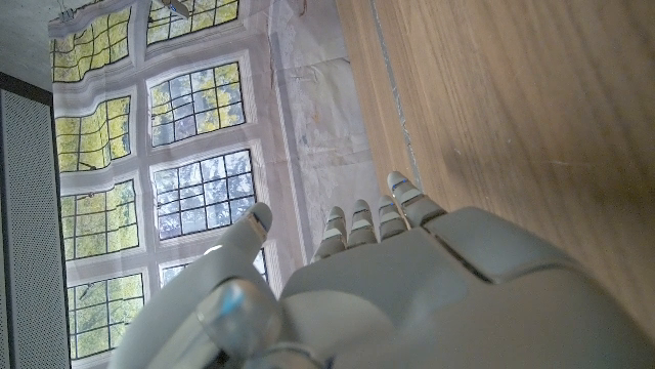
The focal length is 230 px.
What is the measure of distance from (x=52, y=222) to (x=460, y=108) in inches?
36.09

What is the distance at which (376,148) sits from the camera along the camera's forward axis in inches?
18.65

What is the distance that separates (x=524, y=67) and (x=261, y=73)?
22.59 inches

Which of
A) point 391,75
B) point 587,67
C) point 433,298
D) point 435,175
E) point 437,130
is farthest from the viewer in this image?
point 391,75

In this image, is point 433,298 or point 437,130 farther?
point 437,130

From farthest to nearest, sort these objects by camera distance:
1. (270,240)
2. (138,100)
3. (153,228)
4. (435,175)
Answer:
(138,100), (153,228), (270,240), (435,175)

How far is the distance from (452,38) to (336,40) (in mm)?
492

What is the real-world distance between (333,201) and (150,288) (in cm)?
48.2

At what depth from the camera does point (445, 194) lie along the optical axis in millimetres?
218

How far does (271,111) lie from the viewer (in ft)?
1.844

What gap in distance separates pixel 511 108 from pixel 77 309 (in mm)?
902

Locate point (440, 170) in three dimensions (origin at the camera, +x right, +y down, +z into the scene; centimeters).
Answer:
(11.4, -1.8, 21.9)

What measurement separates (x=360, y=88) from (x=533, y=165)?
0.434m

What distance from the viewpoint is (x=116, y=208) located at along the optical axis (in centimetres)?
61.0

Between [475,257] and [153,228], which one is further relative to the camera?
[153,228]

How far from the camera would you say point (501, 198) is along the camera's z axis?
144mm

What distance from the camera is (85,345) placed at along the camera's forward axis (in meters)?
0.564

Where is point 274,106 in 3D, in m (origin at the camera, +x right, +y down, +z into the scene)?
(-0.118, -0.192, 0.564)

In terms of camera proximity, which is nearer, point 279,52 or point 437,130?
point 437,130

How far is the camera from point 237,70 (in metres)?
0.584

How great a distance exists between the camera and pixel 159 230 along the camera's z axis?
1.844 feet

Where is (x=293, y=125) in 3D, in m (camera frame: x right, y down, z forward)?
(-0.072, -0.146, 0.555)

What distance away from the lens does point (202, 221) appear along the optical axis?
1.788 ft
